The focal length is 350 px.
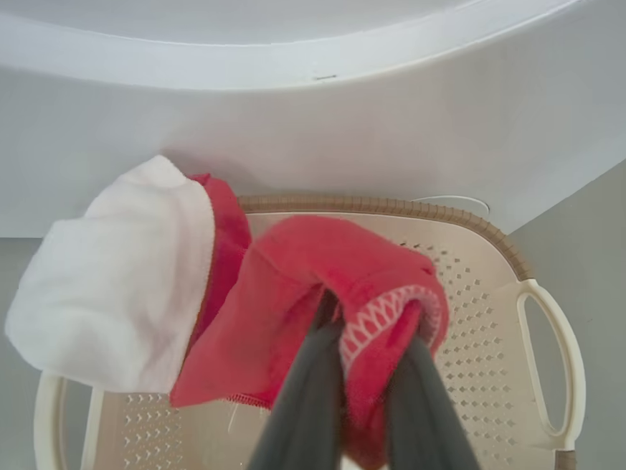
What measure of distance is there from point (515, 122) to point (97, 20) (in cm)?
23.3

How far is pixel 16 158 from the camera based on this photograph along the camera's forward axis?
23.7cm

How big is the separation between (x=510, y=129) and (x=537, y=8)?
93mm

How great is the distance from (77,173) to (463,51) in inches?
10.00

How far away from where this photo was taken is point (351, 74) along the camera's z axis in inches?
7.02

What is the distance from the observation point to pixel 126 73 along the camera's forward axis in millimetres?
176

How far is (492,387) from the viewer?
0.221 meters

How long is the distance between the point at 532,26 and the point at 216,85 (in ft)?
0.507

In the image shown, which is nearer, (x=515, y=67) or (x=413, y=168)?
(x=515, y=67)

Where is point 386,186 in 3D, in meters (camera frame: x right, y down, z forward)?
(0.063, -0.040, 0.293)

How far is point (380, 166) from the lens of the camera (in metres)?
0.262

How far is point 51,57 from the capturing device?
169 millimetres

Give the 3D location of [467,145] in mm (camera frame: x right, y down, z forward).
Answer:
(111, -64, 239)

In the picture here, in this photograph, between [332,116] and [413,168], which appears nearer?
[332,116]

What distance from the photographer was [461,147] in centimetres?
24.1

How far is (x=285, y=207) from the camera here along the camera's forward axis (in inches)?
10.66

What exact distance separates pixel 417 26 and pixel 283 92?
0.074 metres

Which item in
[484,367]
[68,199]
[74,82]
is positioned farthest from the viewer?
[68,199]

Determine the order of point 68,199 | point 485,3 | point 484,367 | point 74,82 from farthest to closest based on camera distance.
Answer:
point 68,199, point 484,367, point 74,82, point 485,3

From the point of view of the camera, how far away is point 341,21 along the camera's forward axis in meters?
0.161

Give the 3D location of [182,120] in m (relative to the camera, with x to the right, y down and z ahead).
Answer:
(-0.072, -0.064, 0.209)
